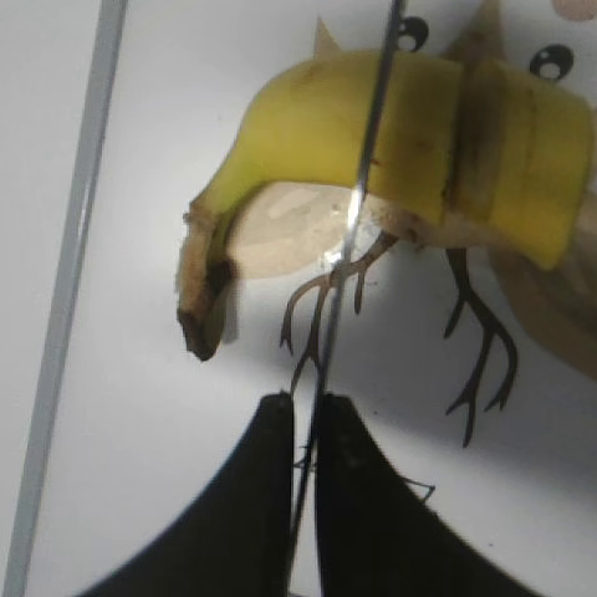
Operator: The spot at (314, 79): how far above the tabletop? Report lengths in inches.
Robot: approximately 1.0 inches
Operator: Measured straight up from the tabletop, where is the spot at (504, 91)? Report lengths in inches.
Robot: approximately 1.1 inches
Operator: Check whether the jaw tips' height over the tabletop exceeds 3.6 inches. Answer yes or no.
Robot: no
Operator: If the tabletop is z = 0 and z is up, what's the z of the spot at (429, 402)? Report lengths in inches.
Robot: approximately 0.0 inches
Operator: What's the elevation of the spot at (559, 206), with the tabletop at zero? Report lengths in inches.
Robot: approximately 1.1 inches
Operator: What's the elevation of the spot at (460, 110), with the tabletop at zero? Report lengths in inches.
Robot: approximately 1.2 inches
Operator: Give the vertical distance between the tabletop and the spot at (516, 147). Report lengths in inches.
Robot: approximately 1.2 inches
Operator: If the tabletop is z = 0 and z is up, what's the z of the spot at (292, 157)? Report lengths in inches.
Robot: approximately 1.0 inches
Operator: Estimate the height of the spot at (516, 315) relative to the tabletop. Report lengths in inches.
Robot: approximately 0.0 inches
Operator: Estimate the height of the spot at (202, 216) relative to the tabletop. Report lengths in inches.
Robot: approximately 0.6 inches
